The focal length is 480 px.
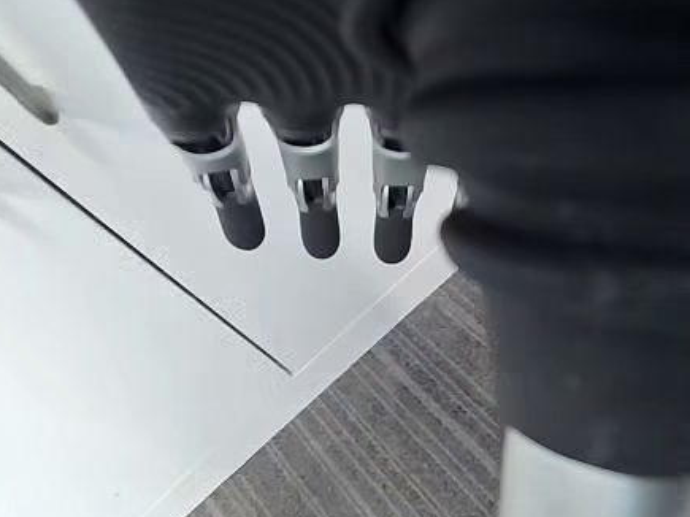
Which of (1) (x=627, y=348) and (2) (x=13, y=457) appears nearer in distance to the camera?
(1) (x=627, y=348)

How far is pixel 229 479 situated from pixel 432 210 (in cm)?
47.1

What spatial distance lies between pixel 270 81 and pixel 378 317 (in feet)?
1.92

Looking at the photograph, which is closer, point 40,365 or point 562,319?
point 562,319

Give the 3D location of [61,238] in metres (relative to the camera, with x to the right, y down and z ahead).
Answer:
(-0.182, -0.011, 0.330)

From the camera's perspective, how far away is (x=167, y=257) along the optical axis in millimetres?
388

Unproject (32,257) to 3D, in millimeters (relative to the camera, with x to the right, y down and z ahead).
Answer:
(-198, 1, 327)

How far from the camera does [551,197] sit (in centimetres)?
5.1

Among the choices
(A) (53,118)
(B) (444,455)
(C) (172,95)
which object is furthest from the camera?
(B) (444,455)

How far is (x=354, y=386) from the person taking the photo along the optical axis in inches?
26.51

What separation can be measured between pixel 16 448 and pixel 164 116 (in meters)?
0.42

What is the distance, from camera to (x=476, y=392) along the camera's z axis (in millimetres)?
617

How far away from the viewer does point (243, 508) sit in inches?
25.37

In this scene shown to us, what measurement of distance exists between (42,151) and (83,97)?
3.9cm

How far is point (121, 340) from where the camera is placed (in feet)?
1.34

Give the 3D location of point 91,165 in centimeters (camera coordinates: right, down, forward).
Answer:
(-15.3, -5.5, 31.4)

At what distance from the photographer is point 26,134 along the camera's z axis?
28.5 cm

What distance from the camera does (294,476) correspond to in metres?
0.64

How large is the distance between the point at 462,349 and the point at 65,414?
46.4 cm

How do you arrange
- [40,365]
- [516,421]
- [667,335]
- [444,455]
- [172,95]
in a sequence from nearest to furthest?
[667,335], [516,421], [172,95], [40,365], [444,455]

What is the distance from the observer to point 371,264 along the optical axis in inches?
22.15

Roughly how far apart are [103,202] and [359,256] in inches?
10.73
